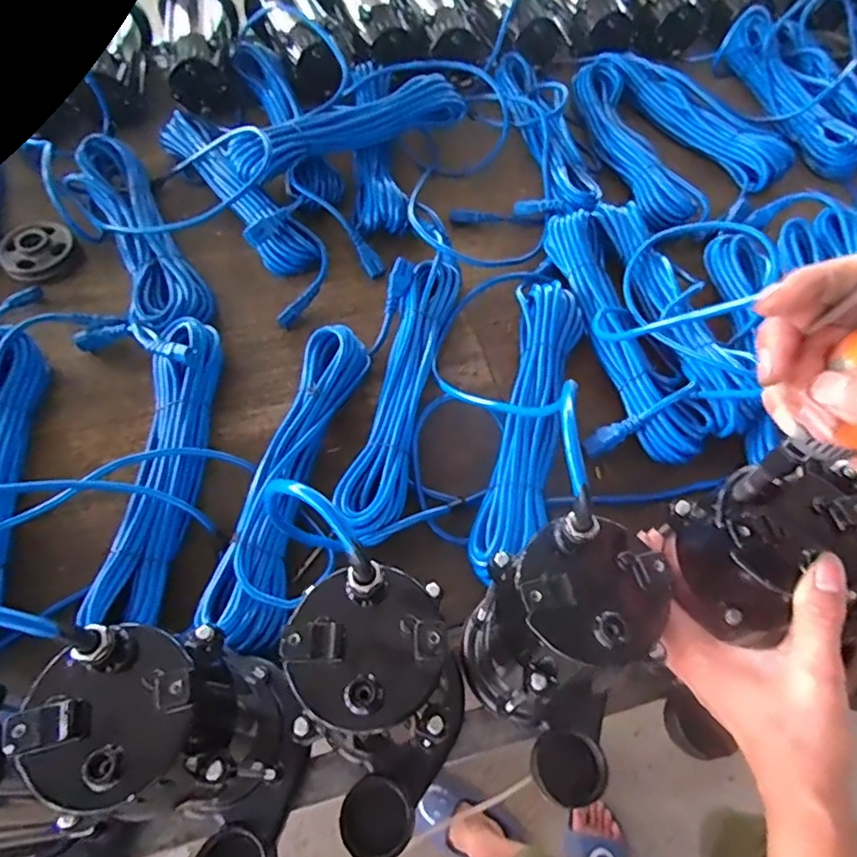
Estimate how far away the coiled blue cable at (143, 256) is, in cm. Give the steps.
Edge pixels: (98, 134), (203, 323)
Real size: about 27.3 cm
Size in pixels = sqrt((203 - 98)^2 + (323 - 134)^2) = 216 px
Focal length: about 580 px
Depth = focal length * real size / size in pixels = 580 * 27.3 / 216 = 73.3 cm
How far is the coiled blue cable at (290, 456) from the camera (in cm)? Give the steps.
Edge pixels: (356, 335), (227, 644)
Real size: about 33.2 cm
Size in pixels = sqrt((356 - 227)^2 + (644 - 335)^2) = 335 px
Depth = focal length * real size / size in pixels = 580 * 33.2 / 335 = 57.5 cm
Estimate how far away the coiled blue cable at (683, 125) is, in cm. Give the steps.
Edge pixels: (589, 60), (703, 219)
Real size: about 28.9 cm
Size in pixels = sqrt((703 - 589)^2 + (219 - 60)^2) = 196 px
Depth = focal length * real size / size in pixels = 580 * 28.9 / 196 = 85.5 cm
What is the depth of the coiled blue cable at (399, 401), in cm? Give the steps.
Edge pixels: (452, 263), (355, 537)
Real size: about 31.5 cm
Size in pixels = sqrt((452 - 355)^2 + (537 - 263)^2) = 291 px
Depth = focal length * real size / size in pixels = 580 * 31.5 / 291 = 62.8 cm
